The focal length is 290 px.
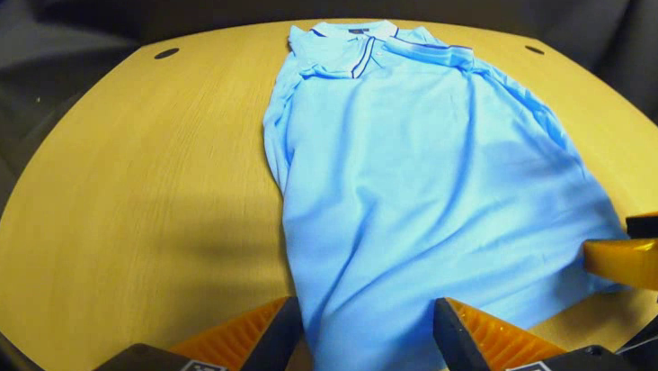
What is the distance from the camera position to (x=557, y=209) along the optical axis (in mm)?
170

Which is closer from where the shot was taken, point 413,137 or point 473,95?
point 413,137

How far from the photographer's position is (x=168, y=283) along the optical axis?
151 mm

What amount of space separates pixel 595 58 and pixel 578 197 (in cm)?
91.7

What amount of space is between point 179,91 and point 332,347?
14.22 inches

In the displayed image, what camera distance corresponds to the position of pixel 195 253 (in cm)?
16.7

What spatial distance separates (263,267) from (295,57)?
1.092 ft

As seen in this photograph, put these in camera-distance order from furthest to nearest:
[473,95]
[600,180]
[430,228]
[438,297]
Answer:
[473,95]
[600,180]
[430,228]
[438,297]

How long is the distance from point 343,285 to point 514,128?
243 millimetres

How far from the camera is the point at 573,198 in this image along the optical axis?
6.80 inches

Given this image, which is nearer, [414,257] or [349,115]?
[414,257]

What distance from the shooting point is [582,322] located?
0.366 ft

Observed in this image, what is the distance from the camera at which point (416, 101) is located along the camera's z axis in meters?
0.283

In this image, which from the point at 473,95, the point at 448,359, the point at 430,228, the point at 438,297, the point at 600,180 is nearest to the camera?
the point at 448,359

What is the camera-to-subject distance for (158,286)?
5.87 inches

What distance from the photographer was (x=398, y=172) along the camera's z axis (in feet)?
0.689

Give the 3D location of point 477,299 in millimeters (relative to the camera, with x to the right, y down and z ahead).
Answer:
(81, 74, 136)

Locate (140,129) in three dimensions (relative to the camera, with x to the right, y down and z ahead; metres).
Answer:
(-0.214, -0.068, 0.269)

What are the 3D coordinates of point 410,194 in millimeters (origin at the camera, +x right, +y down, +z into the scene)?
(55, 7, 194)

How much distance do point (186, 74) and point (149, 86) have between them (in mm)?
63

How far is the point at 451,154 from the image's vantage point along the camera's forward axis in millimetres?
223

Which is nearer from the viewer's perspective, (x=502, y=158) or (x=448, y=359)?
(x=448, y=359)

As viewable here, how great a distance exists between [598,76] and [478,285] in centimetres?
100.6
